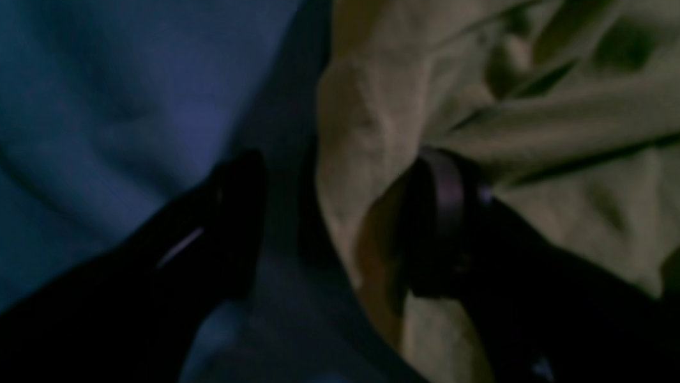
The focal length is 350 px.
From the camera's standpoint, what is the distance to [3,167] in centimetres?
11.4

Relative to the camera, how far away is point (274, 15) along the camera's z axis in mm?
109

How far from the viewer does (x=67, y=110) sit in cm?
11.2

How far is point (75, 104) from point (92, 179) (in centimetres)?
2.4

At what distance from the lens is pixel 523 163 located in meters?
0.109

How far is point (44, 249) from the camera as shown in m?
0.119

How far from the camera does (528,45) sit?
10.5 cm

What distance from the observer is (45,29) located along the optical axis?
0.108 metres

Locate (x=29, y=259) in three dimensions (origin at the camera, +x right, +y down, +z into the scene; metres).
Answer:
(-0.108, 0.024, 0.120)

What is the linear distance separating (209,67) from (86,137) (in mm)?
46

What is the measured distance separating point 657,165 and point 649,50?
0.037 metres

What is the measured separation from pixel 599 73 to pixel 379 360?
0.120 meters

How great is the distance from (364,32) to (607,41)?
0.076 meters

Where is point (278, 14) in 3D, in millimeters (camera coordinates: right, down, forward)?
(-19, -54, 109)

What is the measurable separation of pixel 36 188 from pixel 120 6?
65mm

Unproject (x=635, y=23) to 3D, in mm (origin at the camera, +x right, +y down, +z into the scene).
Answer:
(89, -51, 104)

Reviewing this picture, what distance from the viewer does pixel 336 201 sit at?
3.66 inches

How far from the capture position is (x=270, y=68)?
4.36 inches
